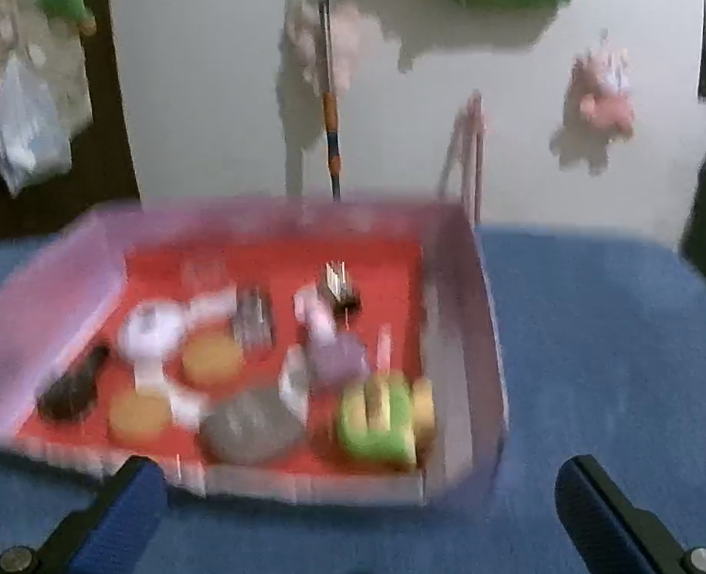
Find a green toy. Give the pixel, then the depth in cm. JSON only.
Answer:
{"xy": [381, 414], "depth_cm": 20.6}

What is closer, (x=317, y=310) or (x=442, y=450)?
(x=442, y=450)

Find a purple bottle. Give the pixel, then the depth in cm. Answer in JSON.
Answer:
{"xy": [339, 356], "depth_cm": 26.3}

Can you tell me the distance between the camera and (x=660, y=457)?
0.665 ft

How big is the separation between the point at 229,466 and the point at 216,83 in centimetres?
129.9

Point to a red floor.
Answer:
(172, 274)

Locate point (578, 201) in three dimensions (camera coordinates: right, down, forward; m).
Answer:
(0.675, -0.267, 1.295)

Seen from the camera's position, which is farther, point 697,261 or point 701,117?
point 697,261

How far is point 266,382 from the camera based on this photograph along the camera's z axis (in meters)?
0.278

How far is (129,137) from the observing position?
1368 millimetres

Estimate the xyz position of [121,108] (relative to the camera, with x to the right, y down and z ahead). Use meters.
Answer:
(-0.731, -0.579, 1.306)

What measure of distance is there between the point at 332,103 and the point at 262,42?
313mm

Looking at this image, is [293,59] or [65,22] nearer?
[65,22]

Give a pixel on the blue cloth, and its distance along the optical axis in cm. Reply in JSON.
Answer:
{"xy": [629, 391], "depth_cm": 24.9}

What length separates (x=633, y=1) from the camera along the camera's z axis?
37.80 inches

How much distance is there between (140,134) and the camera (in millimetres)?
1366

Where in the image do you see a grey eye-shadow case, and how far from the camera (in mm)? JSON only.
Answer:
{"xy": [250, 426], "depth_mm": 222}

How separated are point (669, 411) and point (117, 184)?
1.496 meters

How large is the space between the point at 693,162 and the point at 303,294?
1.411 meters

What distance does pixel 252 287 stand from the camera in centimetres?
32.5

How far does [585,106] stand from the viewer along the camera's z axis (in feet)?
3.502

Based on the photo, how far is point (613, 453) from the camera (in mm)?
210
